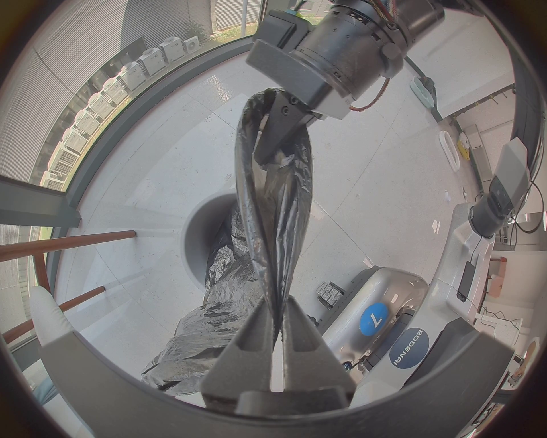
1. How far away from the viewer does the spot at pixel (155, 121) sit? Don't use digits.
Forty-six centimetres
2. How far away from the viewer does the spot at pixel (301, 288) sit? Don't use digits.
Fifty-five centimetres
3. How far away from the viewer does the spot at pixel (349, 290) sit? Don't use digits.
Forty centimetres
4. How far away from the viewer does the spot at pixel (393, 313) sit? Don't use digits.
Thirty-two centimetres
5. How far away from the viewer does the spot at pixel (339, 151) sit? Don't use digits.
Sixty-one centimetres
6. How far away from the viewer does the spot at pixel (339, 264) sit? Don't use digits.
Fifty-eight centimetres
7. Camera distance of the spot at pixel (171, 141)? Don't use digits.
Forty-eight centimetres
